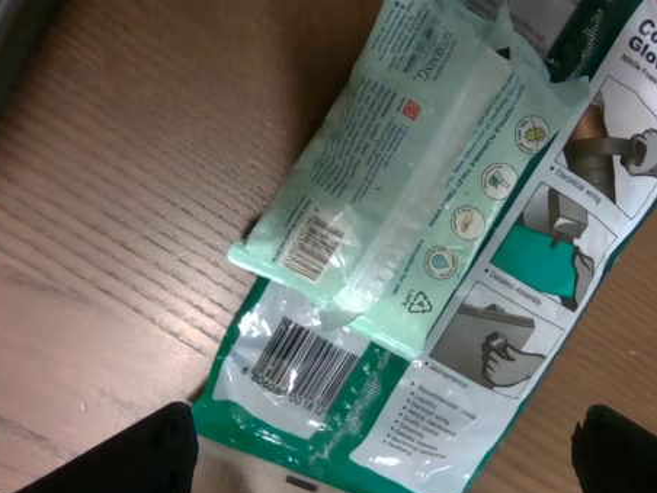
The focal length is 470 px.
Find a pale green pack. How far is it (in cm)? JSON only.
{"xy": [445, 115], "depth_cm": 15.5}
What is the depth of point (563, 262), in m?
0.197
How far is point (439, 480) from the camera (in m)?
0.219
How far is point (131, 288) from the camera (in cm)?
19.2
